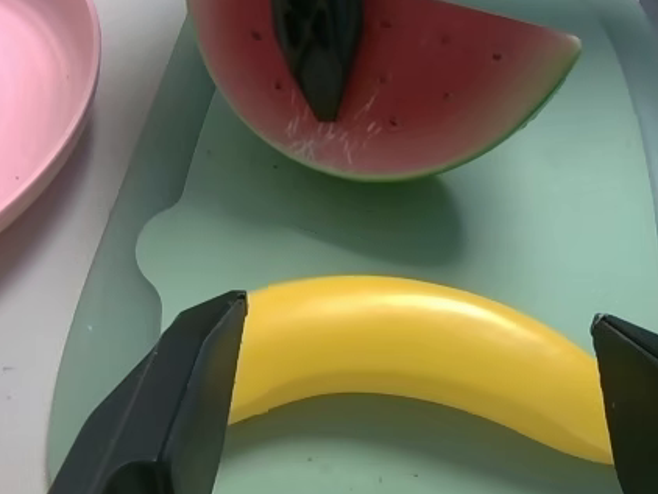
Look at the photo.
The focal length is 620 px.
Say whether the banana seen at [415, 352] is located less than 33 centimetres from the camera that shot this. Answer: Yes.
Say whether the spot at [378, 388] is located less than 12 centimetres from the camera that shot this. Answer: No.
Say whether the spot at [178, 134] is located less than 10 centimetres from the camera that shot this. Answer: No.
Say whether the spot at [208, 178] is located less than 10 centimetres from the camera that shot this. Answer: No.
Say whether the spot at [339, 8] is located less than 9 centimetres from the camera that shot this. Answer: No.
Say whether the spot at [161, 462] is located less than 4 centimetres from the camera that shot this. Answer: No.
